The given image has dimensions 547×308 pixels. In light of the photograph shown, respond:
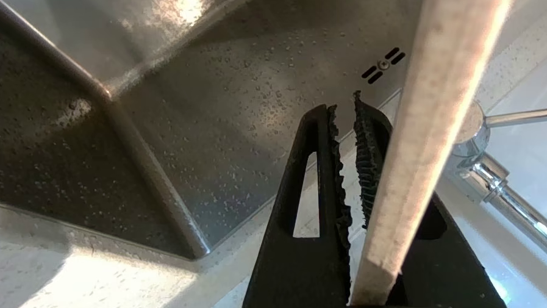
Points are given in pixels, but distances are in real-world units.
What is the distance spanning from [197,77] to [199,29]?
5.6 centimetres

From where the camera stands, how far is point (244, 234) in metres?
0.354

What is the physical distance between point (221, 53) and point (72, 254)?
0.271 metres

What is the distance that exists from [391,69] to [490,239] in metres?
0.204

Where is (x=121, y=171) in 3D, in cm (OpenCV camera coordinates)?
(-12.7, 1.4, 33.9)

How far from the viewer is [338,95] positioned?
38.1 cm

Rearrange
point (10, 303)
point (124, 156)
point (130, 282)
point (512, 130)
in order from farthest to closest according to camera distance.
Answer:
point (512, 130) → point (124, 156) → point (130, 282) → point (10, 303)

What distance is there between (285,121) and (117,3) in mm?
184

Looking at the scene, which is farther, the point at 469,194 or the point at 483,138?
the point at 469,194

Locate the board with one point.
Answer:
(453, 44)

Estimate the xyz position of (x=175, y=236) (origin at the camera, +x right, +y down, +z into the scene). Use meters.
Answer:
(-0.082, 0.069, 0.342)

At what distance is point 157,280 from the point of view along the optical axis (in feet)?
0.923

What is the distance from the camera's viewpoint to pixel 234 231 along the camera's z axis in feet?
1.168

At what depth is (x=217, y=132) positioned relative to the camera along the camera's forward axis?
389 mm

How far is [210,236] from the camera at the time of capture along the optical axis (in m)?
0.356

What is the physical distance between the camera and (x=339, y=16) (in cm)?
40.6

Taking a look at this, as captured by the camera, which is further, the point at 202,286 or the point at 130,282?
the point at 202,286

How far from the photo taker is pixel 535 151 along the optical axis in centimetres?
41.3
